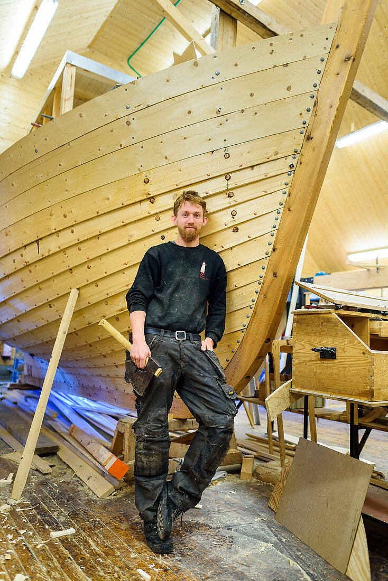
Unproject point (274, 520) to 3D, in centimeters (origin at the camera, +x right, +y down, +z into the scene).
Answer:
(39, 111, 195)

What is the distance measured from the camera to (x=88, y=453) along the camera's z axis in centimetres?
262

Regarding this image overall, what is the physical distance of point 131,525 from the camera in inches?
70.8

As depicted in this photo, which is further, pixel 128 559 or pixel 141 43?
pixel 141 43

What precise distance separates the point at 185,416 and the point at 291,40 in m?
2.03

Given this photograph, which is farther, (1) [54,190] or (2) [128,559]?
(1) [54,190]

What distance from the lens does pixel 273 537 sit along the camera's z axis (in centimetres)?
177

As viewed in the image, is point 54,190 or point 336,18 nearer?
point 336,18

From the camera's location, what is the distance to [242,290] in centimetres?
204

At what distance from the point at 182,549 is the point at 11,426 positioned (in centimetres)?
212

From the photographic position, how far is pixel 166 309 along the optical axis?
1854 mm

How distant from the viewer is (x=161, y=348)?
1.76 metres

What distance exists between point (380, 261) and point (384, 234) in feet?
1.78

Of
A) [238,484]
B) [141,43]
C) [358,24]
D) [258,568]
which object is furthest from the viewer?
[141,43]

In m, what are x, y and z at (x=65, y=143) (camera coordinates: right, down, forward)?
(-0.80, -0.92, 2.53)

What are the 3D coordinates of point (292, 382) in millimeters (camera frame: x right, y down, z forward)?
(450, 420, 1848)

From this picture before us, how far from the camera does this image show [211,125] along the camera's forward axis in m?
2.03

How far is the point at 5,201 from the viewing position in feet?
10.1

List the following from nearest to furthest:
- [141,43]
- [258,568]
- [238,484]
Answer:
[258,568]
[238,484]
[141,43]

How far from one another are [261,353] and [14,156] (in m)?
2.26

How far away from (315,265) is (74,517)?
29.1 feet

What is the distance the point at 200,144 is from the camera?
2.05 meters

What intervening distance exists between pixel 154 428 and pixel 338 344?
842mm
